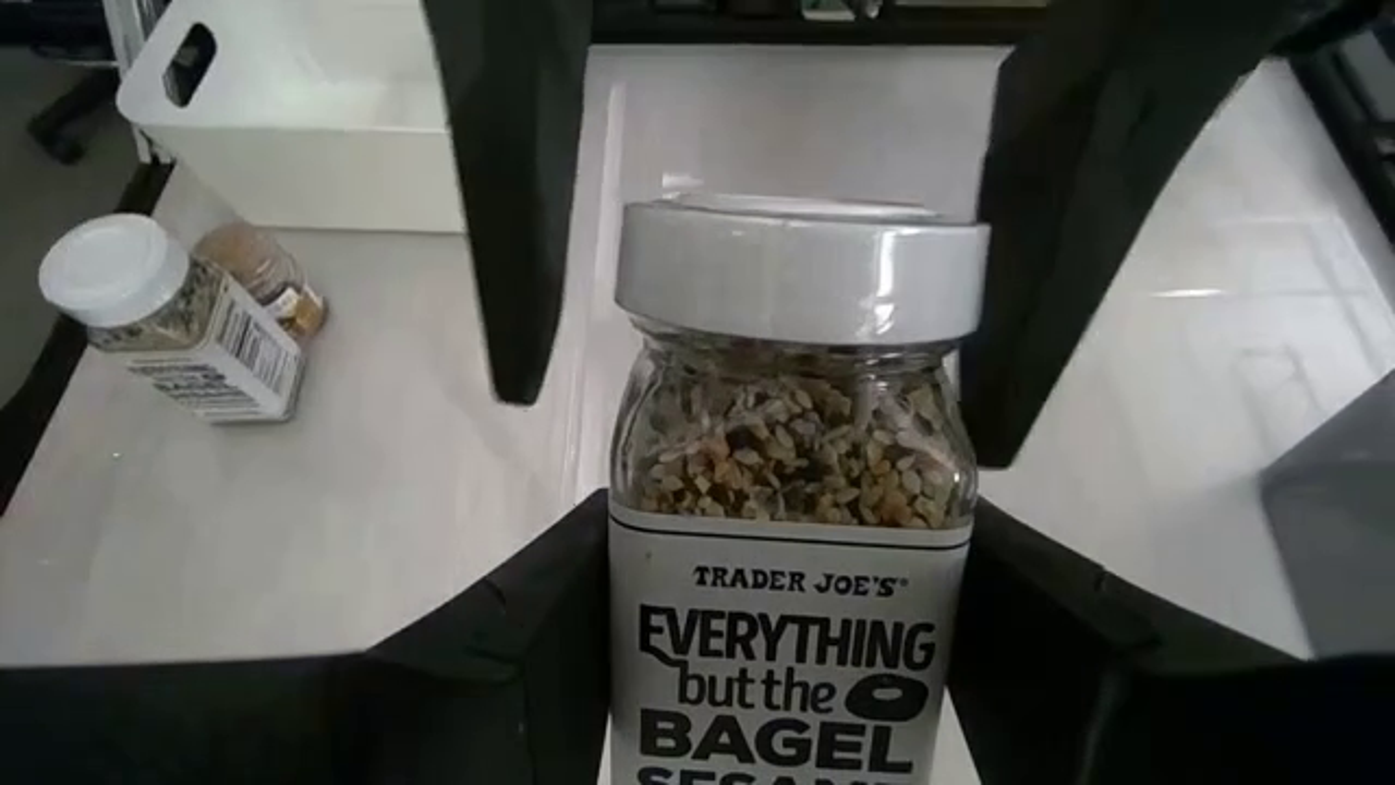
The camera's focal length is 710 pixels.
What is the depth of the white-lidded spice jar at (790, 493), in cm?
8.1
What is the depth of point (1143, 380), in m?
0.364
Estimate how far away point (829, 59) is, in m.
0.485
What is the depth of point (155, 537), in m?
0.329
